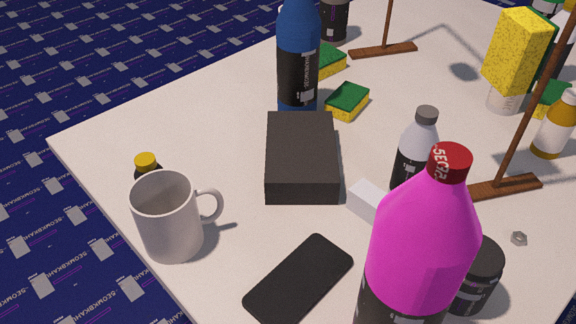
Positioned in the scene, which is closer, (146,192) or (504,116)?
(146,192)

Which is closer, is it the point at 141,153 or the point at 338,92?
the point at 141,153

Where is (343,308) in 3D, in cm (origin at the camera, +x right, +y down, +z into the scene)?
(7.1, 18.8, 57.0)

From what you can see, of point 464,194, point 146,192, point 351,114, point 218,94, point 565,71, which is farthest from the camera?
point 565,71

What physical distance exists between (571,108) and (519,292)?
0.316 m

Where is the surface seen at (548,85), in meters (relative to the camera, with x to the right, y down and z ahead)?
(0.503, -0.147, 0.861)

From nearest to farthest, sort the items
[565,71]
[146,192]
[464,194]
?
[464,194] → [146,192] → [565,71]

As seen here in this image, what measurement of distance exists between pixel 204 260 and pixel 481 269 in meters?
0.356

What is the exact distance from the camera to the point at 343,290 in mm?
588

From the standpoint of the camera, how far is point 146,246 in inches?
23.70

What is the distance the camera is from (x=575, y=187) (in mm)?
722

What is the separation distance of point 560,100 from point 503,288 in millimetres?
331

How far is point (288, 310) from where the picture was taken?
55.9 centimetres

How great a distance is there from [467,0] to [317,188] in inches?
34.12

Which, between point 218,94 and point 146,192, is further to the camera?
point 218,94

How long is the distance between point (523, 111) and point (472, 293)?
494mm

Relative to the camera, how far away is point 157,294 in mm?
1615

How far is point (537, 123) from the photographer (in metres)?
0.841

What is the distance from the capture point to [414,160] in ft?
2.051

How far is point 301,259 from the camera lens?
614 millimetres

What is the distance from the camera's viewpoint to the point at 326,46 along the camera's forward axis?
97.6 centimetres

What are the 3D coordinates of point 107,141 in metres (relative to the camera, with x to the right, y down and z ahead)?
(-0.325, -0.038, 0.804)

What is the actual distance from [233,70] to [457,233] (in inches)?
28.57
